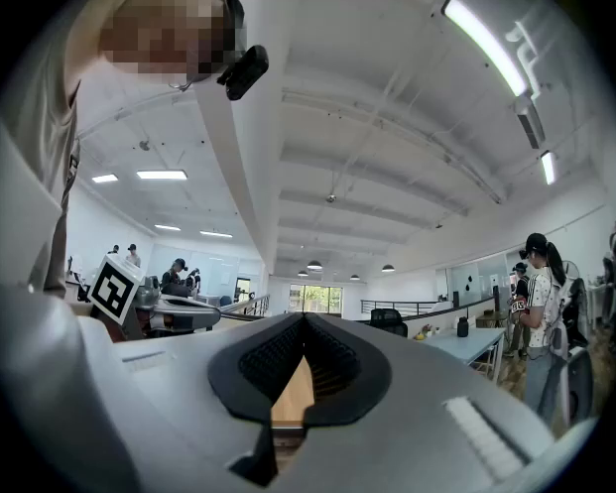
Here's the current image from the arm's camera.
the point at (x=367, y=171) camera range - 2.7 metres
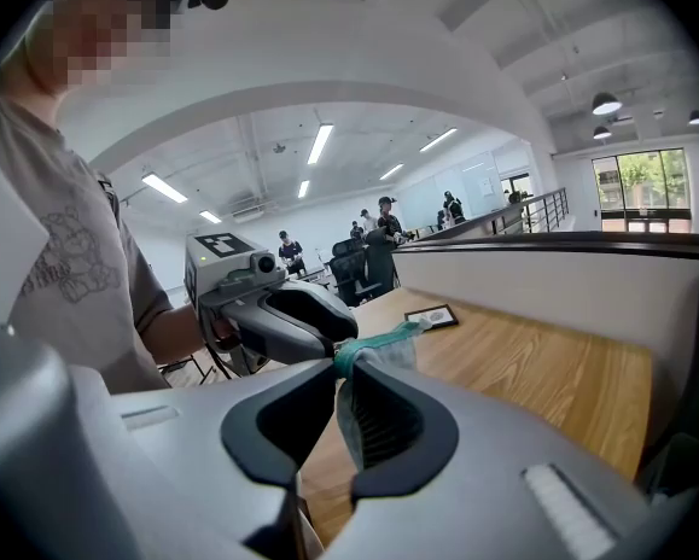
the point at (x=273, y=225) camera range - 5.0 metres
